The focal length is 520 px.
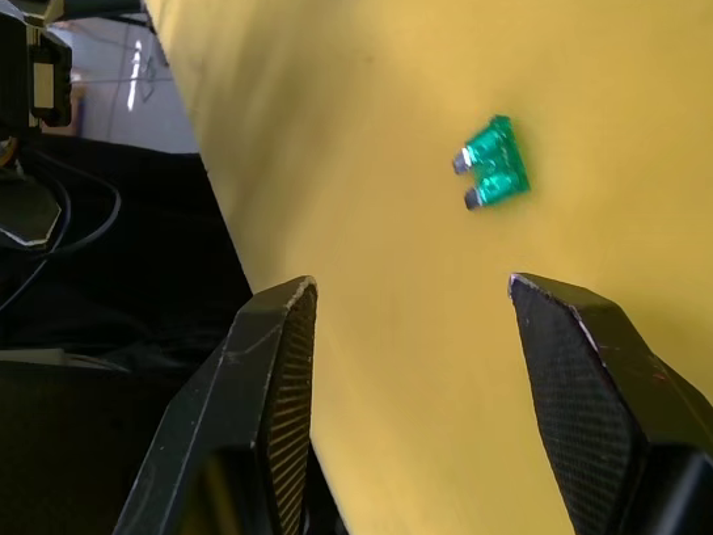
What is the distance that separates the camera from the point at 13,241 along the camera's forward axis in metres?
0.192

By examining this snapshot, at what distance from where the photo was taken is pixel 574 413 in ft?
0.238

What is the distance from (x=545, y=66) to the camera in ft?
0.361

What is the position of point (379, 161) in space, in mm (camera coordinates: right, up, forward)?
(7, 33, 161)

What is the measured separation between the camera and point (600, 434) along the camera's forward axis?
0.065 m

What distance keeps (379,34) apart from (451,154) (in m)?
0.053

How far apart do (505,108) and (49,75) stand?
7.55 inches

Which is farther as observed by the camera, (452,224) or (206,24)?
(206,24)

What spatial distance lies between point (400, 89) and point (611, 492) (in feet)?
0.394

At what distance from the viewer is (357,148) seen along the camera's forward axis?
17.0cm

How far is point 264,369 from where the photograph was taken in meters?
0.067

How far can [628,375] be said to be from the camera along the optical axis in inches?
2.48

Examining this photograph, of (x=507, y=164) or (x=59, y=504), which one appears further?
(x=59, y=504)

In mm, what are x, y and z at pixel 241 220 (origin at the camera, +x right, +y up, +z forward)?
(-55, 22, 253)

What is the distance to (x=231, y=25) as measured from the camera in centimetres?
25.3

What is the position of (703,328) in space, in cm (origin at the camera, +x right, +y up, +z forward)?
(5.9, -1.0, 8.6)

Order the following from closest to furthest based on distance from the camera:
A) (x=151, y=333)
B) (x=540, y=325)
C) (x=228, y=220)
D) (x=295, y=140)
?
1. (x=540, y=325)
2. (x=295, y=140)
3. (x=228, y=220)
4. (x=151, y=333)

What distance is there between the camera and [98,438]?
252mm

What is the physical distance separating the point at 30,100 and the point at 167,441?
208 millimetres

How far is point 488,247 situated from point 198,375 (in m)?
0.080

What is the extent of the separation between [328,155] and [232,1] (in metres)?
0.121

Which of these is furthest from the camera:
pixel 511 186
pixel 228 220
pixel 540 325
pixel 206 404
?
pixel 228 220

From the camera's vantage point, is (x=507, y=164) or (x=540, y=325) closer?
(x=540, y=325)
